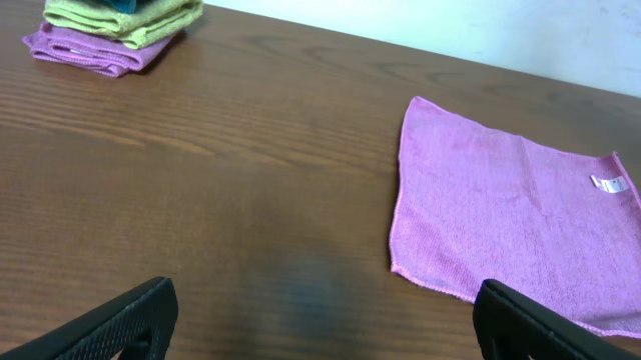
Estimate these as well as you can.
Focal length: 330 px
required lateral move for the lime-green cloth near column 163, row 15: left
forward fingertip travel left to the lime-green cloth (centimeters): 36.6
Wrist camera up/down from the gripper axis toward the lime-green cloth: up
